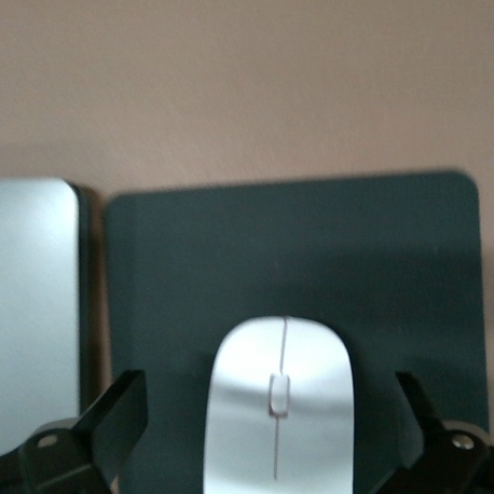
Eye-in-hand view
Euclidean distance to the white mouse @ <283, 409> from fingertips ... 1 centimetre
